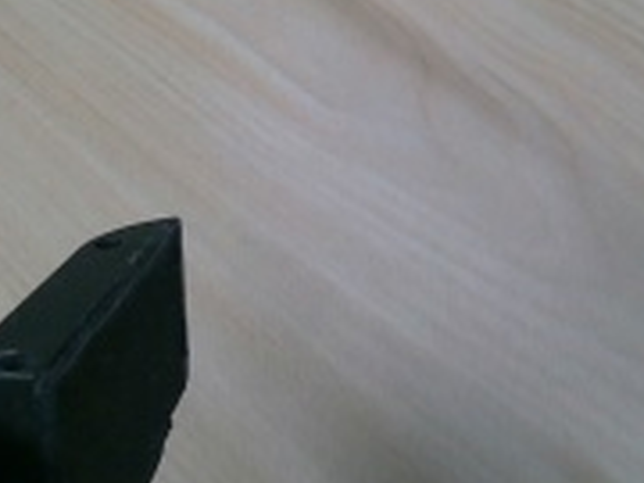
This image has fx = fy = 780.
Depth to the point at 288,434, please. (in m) That's 0.141 metres.
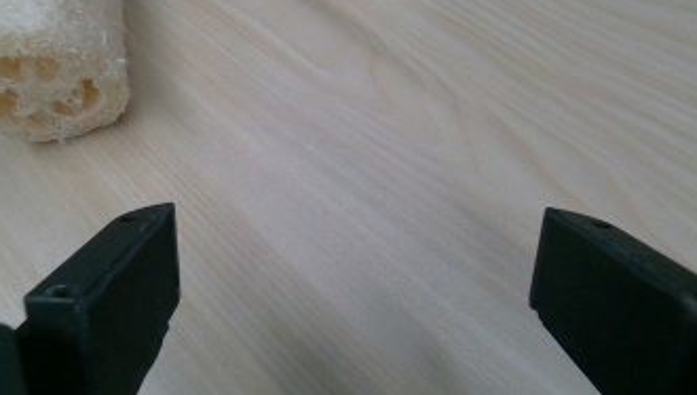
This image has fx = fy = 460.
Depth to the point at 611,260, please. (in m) That's 0.078 metres.
